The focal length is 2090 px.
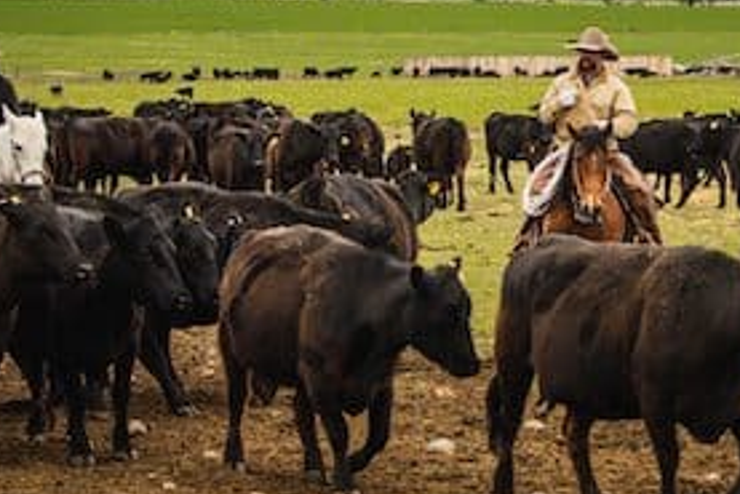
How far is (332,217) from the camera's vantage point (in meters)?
15.8

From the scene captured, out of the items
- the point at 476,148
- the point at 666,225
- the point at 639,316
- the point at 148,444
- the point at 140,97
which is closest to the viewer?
the point at 639,316

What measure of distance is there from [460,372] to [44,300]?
2716 millimetres

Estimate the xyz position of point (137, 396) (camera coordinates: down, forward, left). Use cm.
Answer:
(108, 1502, 167)

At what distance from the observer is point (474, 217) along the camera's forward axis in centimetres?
3034

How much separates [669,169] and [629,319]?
2477 cm

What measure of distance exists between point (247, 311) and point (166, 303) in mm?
652

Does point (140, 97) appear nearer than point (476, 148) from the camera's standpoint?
No

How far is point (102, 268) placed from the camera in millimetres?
12732

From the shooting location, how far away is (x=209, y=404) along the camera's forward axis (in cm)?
1465

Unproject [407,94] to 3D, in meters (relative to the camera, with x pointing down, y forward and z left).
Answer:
(-5.15, 70.87, -1.27)

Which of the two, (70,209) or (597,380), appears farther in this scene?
(70,209)

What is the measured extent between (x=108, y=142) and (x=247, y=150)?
124 inches

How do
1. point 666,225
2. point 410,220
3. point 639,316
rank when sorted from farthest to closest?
1. point 666,225
2. point 410,220
3. point 639,316

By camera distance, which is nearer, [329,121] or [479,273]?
[479,273]

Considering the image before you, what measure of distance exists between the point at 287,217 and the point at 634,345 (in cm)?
591

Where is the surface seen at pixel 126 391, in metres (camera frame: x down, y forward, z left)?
(0.87, 12.65, 1.47)

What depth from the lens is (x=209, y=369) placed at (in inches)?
638

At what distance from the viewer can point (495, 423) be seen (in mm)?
11545

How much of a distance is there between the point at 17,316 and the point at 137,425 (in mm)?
1251

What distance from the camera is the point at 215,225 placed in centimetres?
1626

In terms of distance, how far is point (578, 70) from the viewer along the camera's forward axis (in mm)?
14948

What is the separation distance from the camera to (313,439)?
1193 centimetres
